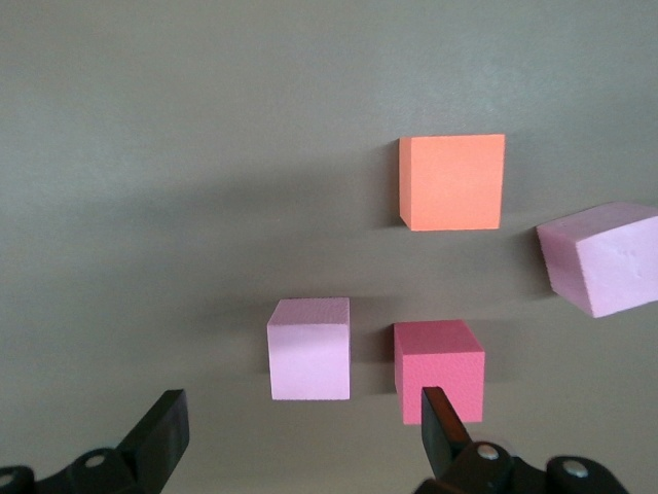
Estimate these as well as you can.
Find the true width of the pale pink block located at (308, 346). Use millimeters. Around 59 millimeters across.
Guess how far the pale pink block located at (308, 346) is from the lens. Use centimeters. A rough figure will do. Close to 29 centimeters.
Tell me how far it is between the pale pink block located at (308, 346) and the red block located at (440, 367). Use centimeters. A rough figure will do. About 10 centimeters apart.
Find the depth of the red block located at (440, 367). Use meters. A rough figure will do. The camera is 0.29 meters from the red block located at (440, 367).
